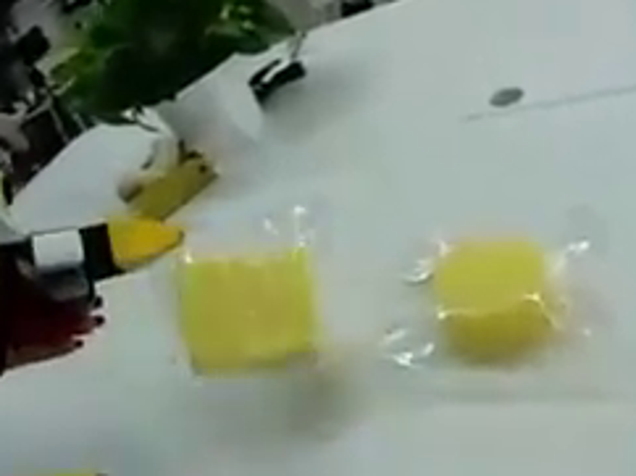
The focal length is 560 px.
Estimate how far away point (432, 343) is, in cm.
36.9
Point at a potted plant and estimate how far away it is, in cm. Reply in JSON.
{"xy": [151, 48], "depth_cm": 68.1}
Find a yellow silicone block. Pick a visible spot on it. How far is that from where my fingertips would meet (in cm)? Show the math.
Where the fingertips would meet: at (420, 465), depth: about 12.8 cm
Yellow silicone block: at (245, 306), depth: about 34.1 cm
Forward = object depth - fingertip depth = 34.1 - 12.8 = 21.3 cm
Right of the fingertips: about -9.2 cm
Down from the fingertips: about -1.3 cm
Total distance = sqrt(forward^2 + right^2 + down^2) = sqrt(21.3^2 + (-9.2)^2 + (-1.3)^2) = 23.2 cm
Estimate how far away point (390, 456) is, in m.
0.312
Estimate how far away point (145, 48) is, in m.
0.693
